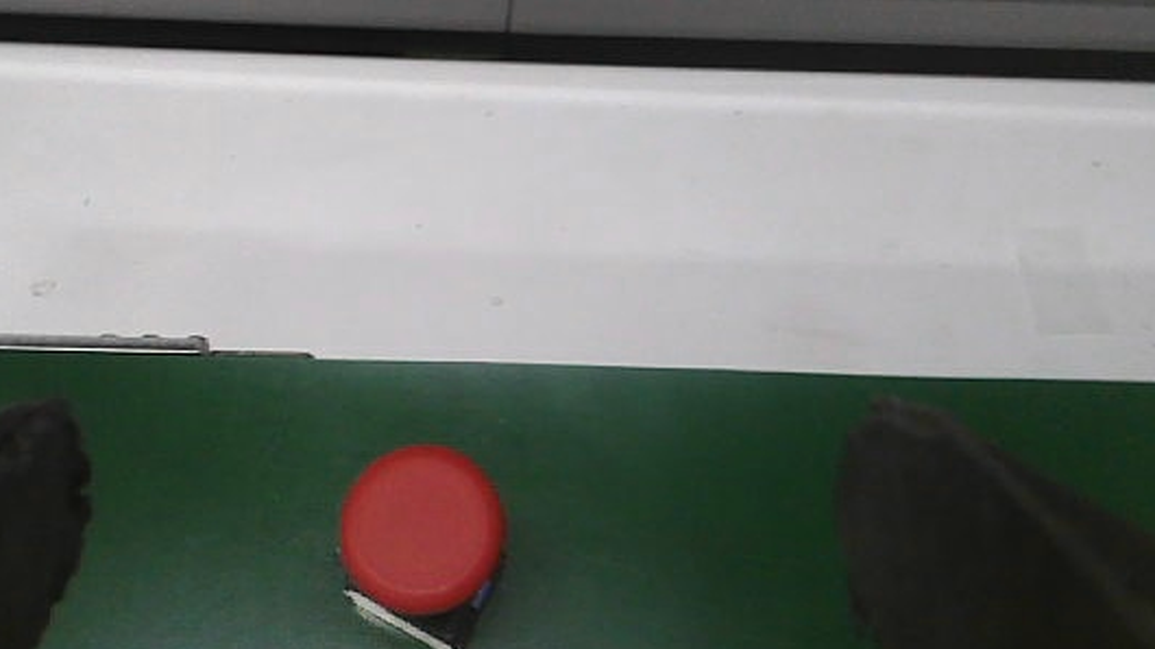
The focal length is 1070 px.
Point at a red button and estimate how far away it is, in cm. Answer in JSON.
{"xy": [423, 532], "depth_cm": 26.0}
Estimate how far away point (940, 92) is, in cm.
47.4
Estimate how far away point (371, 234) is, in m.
0.432
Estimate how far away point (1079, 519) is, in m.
0.073
